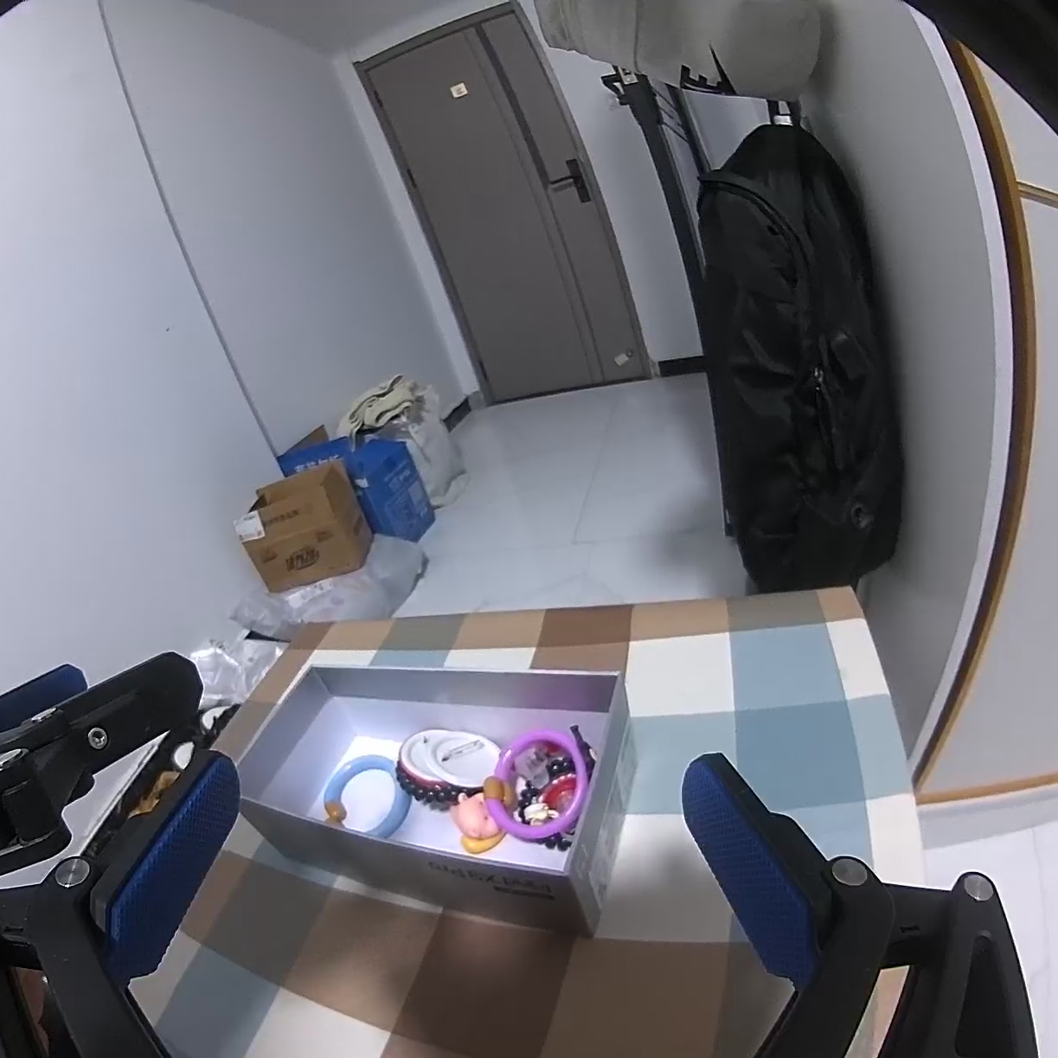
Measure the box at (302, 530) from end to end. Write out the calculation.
True size: about 29.2 cm
Edges: (247, 553), (359, 508)
Size in the image = sqrt((359 - 247)^2 + (553 - 508)^2) = 121 px
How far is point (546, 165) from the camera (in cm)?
172.6
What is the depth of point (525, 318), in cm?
225.9
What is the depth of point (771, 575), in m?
0.471
